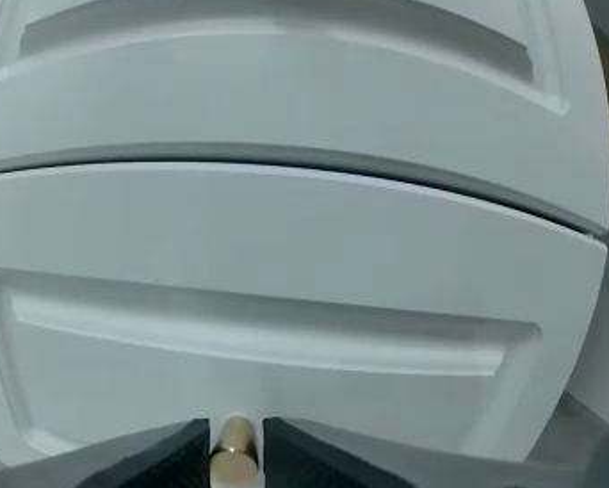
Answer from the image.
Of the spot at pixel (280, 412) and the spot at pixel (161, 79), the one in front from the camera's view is the spot at pixel (161, 79).
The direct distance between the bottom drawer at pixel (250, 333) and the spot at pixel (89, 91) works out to 11.8 centimeters.
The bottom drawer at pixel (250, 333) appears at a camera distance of 10.2 centimeters.
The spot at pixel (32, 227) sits 7.9 centimeters from the camera.
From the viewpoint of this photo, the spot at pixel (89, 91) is 7.9 centimeters away.
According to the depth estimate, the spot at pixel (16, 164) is 7.7 centimeters from the camera.
